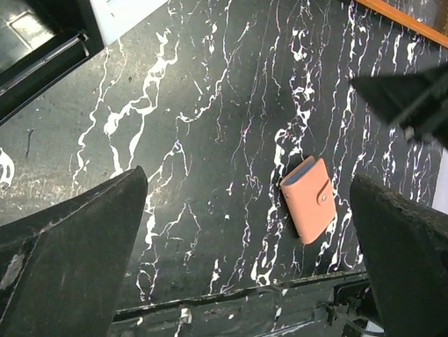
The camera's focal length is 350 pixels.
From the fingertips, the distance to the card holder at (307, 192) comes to 33.7 cm.
